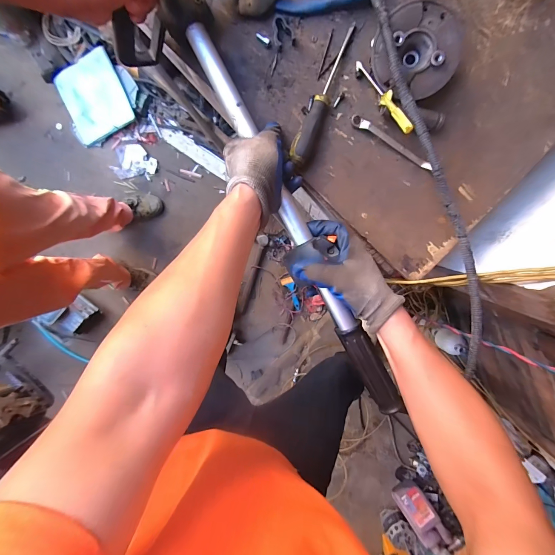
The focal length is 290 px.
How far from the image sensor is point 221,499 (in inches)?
9.13

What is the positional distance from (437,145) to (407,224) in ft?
0.369

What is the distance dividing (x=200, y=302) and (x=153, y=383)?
70mm

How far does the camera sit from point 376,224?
0.406 m

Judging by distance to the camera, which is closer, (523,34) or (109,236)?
(523,34)

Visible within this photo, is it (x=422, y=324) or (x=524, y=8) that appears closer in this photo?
(x=524, y=8)

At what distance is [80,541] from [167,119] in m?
1.314

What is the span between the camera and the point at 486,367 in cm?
115.1

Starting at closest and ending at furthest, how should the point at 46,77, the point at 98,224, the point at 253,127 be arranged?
the point at 253,127
the point at 98,224
the point at 46,77

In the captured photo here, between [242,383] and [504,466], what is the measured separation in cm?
115.7

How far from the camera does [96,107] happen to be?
1138mm

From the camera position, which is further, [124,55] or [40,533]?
[124,55]

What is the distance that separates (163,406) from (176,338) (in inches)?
1.94

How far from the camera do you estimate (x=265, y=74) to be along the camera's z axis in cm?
38.8

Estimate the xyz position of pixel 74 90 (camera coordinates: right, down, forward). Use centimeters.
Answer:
(-78.8, -72.7, 111.6)

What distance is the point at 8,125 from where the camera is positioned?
3.824 ft

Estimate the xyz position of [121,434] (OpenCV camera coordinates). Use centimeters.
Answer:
(-9.9, 9.9, 18.3)

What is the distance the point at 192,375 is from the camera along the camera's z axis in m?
0.230

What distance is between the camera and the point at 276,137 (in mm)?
350

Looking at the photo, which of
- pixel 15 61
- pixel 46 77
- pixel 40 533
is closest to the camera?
pixel 40 533

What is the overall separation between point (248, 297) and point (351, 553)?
1.068m

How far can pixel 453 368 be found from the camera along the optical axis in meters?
0.321

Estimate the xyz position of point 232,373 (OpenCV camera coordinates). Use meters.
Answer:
(-0.207, 0.441, 1.316)
